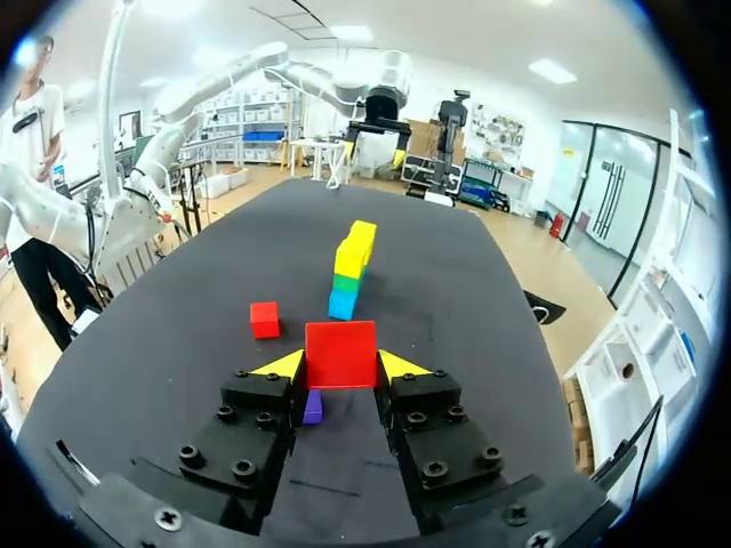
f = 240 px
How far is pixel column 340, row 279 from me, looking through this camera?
Estimated at 282 millimeters.
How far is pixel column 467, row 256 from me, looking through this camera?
Estimated at 478 millimeters.
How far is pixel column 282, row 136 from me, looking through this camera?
Estimated at 3927 millimeters.
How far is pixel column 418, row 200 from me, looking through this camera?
Estimated at 758 millimeters.
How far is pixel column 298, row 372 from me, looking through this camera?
Estimated at 88 millimeters.
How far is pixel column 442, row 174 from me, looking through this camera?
Estimated at 2280 millimeters.
